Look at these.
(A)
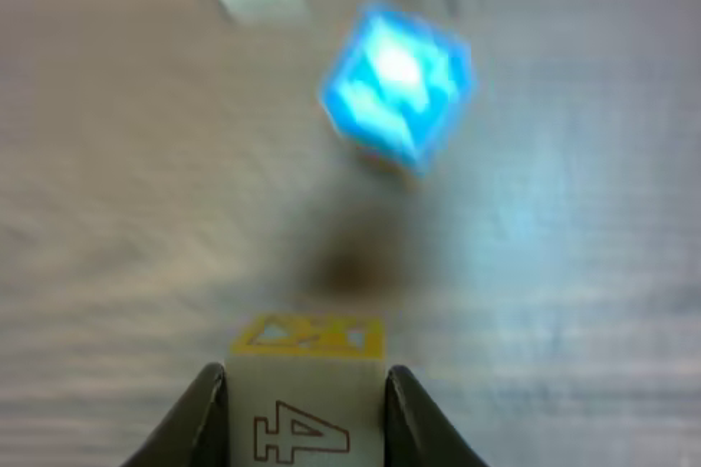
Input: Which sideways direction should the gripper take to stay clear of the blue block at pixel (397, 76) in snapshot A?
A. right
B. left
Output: B
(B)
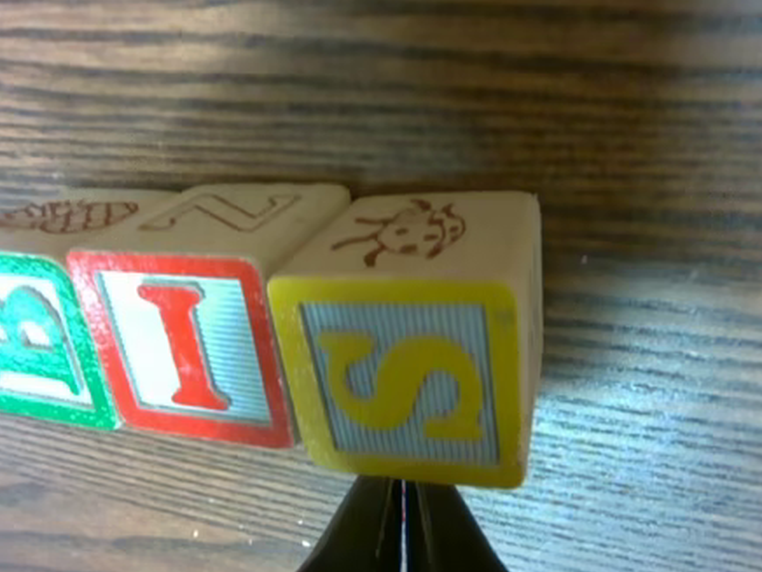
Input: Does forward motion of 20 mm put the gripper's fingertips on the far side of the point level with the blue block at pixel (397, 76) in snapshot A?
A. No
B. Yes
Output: A
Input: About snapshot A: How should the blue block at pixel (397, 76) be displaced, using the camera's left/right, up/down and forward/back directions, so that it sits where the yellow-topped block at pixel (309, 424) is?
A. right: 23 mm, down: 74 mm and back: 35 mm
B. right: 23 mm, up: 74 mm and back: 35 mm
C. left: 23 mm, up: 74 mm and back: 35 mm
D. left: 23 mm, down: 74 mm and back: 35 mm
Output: D
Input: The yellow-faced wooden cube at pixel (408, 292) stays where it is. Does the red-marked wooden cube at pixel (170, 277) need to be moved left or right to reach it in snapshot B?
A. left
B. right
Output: B
